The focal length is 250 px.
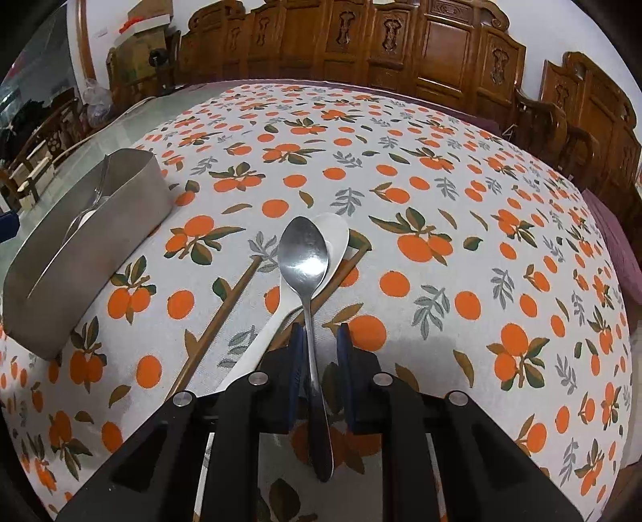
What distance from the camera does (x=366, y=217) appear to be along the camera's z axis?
0.602 ft

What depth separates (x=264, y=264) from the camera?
15.8 centimetres

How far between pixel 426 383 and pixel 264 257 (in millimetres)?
125

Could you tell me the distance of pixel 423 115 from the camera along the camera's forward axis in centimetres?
34.7

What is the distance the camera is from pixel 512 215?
0.196m

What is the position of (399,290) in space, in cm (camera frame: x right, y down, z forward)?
(4.9, 1.2, 14.7)

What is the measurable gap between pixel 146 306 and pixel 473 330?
0.214 m

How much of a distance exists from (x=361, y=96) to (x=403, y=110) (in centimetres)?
9.6

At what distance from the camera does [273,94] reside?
405mm

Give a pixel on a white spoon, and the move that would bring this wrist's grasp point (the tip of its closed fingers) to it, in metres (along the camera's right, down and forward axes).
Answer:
(335, 231), offset (0.009, -0.061, 0.026)

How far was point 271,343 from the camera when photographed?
0.124 meters

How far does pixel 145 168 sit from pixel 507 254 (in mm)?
302

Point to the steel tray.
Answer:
(100, 225)

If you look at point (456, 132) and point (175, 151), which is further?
point (456, 132)

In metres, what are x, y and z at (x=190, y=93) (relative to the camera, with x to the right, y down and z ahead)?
(-0.389, -0.534, 0.526)

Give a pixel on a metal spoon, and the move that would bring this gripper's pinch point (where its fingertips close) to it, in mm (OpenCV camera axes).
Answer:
(303, 253), offset (-10, -47, 14)

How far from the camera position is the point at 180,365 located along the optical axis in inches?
4.62

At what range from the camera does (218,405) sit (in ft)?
0.224

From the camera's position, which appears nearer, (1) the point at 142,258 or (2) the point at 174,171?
(1) the point at 142,258

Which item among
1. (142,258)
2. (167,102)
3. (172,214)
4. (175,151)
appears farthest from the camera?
(167,102)
